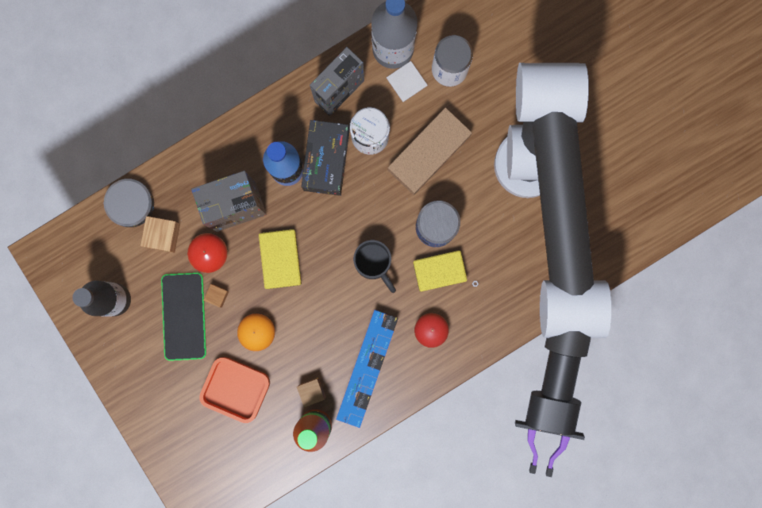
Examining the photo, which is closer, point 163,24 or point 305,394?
point 305,394

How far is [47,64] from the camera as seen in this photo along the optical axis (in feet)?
9.080

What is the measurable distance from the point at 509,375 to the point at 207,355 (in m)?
0.886

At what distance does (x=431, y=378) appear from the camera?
82.50 inches

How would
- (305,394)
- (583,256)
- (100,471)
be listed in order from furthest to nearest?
(100,471) > (305,394) > (583,256)

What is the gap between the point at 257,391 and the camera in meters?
2.091

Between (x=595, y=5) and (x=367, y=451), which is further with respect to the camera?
(x=367, y=451)

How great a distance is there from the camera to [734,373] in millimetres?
2730

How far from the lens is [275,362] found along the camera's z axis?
209.7 cm

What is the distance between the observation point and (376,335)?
2.060 m

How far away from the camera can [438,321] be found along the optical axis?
2050mm

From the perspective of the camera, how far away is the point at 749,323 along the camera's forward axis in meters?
2.737

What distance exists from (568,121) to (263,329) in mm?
645

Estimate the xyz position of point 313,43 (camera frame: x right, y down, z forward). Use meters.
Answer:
(-0.161, -0.499, 2.771)

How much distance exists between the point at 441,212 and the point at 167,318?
0.528m

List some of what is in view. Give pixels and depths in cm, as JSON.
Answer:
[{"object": "can", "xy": [128, 203], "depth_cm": 207.7}, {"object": "box", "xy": [228, 202], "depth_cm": 193.8}]

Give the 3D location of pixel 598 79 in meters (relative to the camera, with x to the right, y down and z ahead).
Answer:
(0.394, -0.317, 2.125)

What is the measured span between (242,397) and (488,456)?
831 mm
